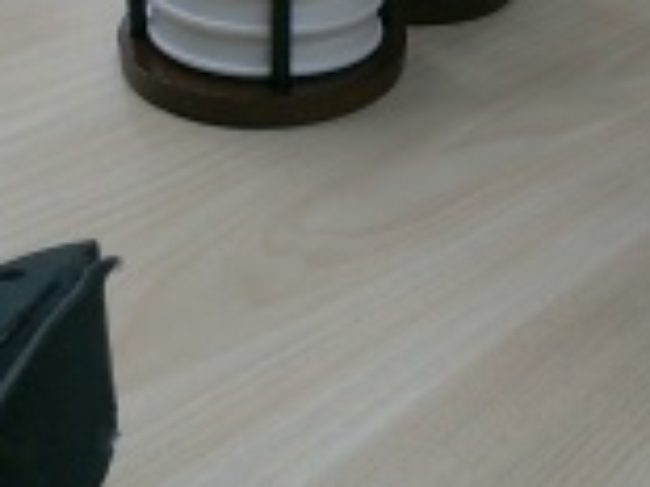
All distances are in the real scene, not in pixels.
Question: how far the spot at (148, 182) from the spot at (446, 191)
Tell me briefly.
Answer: The distance is about 8.8 cm.

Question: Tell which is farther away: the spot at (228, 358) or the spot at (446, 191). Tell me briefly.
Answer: My answer is the spot at (446, 191).

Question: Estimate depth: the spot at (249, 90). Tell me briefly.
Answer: Roughly 29.2 cm.

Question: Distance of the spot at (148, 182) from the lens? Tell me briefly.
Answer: Its depth is about 27.2 cm.

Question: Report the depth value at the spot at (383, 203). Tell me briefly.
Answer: Approximately 26.7 cm.

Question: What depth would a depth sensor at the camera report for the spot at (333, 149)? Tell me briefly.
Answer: Roughly 28.7 cm from the viewpoint.

